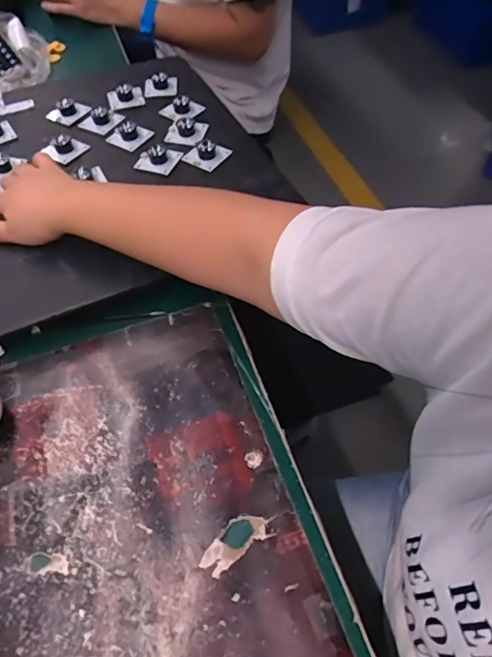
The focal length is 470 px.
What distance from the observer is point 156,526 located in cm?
34.4

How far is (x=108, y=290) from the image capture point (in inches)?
17.07

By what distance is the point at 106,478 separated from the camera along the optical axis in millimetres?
365

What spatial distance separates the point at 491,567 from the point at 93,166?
52.3 centimetres

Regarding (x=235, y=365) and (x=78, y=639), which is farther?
(x=235, y=365)

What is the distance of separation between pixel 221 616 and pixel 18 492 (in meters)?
0.181

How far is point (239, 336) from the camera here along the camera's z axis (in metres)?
0.438

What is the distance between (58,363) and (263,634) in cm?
27.9

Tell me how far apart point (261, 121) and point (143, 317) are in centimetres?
75.1

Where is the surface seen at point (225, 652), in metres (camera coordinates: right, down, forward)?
(-0.013, 0.208, 0.300)

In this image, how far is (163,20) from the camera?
2.870 feet

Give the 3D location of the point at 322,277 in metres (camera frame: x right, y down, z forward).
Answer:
(0.047, -0.031, 0.287)

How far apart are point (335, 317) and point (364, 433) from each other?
750 mm

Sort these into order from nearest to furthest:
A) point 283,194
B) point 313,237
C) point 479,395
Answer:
1. point 479,395
2. point 313,237
3. point 283,194

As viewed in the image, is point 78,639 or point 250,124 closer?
point 78,639

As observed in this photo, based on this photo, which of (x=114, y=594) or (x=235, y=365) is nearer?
(x=114, y=594)

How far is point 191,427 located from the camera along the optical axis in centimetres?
38.8

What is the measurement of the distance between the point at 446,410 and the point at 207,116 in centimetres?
49.1

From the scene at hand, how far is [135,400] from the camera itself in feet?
1.317

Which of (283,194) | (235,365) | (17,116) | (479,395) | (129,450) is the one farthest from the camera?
(17,116)

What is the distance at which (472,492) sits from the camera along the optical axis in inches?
9.90

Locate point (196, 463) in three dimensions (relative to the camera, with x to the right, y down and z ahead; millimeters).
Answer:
(-39, 107, 370)

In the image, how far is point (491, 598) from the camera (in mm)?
249
